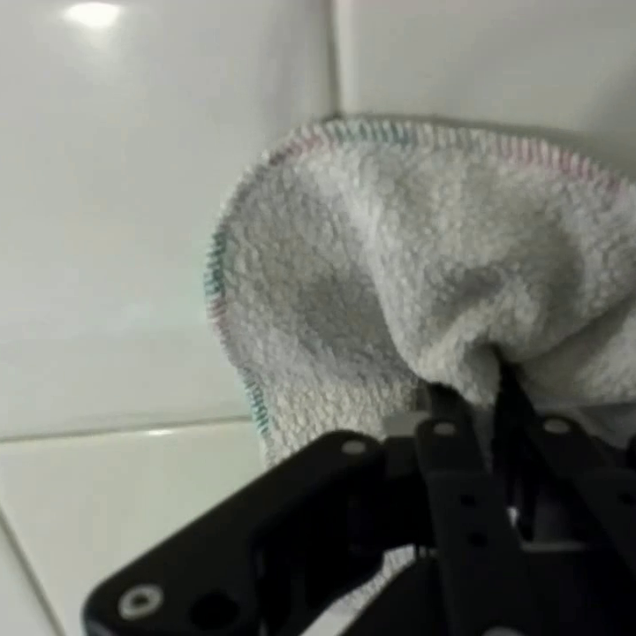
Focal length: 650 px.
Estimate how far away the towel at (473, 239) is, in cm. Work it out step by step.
Real size ≈ 6.2 cm
Opposite edges: (466, 128), (485, 413)
Size in the image = √((485 - 466)² + (413 - 128)²) = 286 px
Distance from the camera = focal length × real size / size in the image = 650 × 6.2 / 286 = 14.1 cm
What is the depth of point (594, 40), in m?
0.133
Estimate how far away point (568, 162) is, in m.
0.139
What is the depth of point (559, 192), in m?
0.139
